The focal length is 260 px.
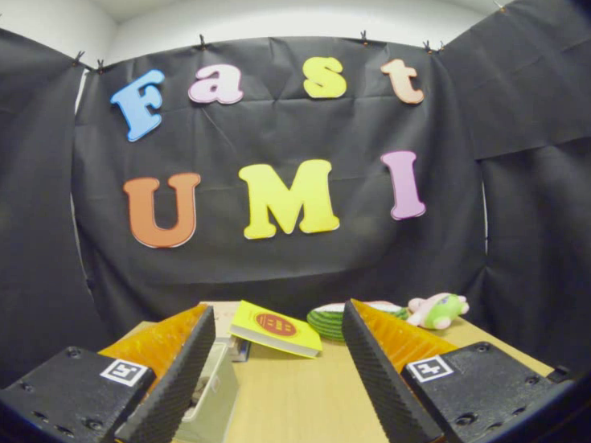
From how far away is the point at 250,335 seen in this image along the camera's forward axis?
60.1 cm

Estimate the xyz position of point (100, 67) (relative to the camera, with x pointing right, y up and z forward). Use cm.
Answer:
(-109.9, 97.9, 87.5)

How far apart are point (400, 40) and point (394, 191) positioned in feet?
3.254

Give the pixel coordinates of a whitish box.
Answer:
(211,403)

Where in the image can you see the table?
(300, 415)

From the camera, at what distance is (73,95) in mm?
787

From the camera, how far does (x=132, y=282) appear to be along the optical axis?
88.7cm

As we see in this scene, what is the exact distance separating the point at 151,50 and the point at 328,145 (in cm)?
121.2

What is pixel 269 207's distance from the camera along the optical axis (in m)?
0.950

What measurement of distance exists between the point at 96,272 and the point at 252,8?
6.194 feet

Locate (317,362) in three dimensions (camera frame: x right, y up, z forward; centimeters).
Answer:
(6.8, -45.0, 61.5)

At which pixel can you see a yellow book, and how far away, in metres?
(276, 329), 0.663 metres

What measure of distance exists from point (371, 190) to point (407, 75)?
70.2cm

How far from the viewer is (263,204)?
3.110 feet

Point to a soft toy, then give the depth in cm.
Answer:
(438, 309), 62.0 cm

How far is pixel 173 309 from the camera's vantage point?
0.895 meters

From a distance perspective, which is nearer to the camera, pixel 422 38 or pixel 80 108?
pixel 80 108

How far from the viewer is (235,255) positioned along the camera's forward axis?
925mm

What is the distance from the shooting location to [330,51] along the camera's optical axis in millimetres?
964
